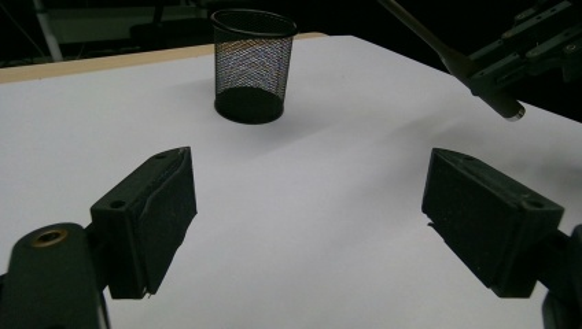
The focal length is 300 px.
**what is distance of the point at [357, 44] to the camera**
64.8 cm

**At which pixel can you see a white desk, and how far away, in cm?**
[330, 206], 25.1 cm

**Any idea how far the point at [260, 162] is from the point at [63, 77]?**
27.7 cm

